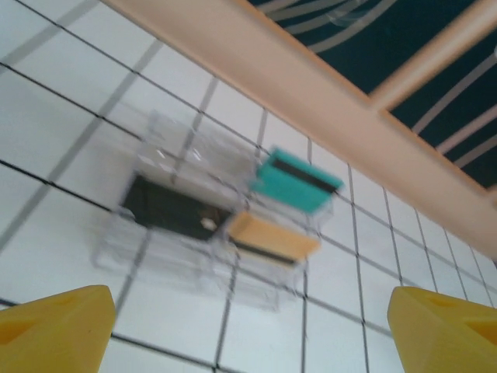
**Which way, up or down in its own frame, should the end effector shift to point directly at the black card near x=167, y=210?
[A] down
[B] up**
A

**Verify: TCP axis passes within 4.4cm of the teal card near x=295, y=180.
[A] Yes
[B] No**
B

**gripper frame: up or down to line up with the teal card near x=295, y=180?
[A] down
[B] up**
A

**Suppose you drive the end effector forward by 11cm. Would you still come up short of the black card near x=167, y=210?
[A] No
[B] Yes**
B

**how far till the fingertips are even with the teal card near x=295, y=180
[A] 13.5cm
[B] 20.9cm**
B

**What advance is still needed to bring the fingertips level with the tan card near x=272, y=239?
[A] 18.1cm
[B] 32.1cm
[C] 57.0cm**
A

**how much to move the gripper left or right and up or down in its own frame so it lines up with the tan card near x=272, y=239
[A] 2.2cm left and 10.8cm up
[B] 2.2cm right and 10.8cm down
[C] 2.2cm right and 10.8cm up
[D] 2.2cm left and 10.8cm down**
B

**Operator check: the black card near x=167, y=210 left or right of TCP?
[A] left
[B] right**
A

